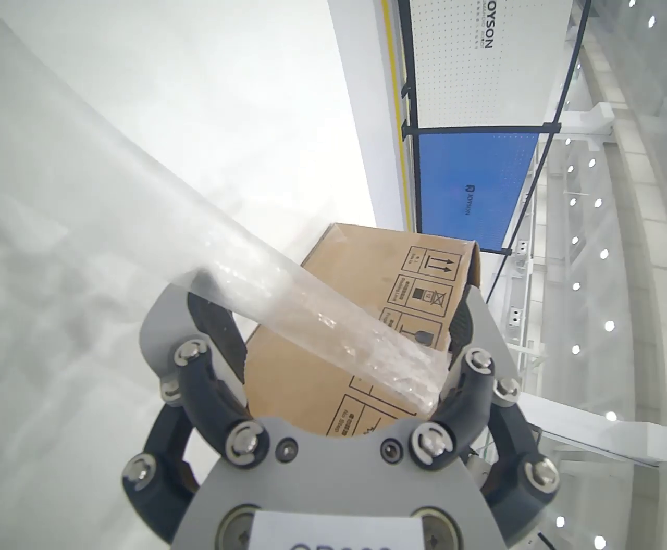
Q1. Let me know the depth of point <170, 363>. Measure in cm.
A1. Estimated at 7.7 cm.

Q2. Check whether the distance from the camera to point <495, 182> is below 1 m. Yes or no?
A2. no

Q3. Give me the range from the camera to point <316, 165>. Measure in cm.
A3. Looks like 25.9 cm.

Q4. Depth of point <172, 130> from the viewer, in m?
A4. It's 0.136 m away.

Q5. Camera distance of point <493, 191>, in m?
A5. 2.350 m from the camera.

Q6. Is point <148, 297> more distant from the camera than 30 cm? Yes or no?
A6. no

